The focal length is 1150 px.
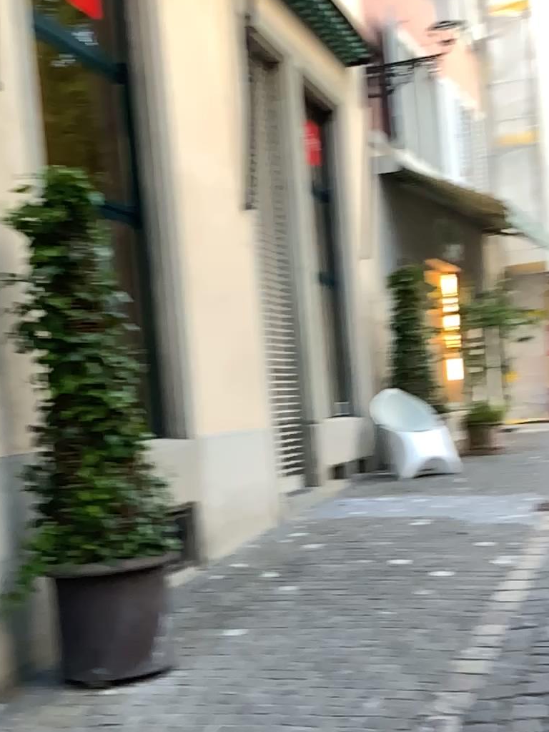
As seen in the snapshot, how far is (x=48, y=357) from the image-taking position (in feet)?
16.0

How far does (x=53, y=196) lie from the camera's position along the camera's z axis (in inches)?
194

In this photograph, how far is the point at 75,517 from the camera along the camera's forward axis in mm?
4809

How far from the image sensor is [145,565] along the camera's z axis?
4724 millimetres
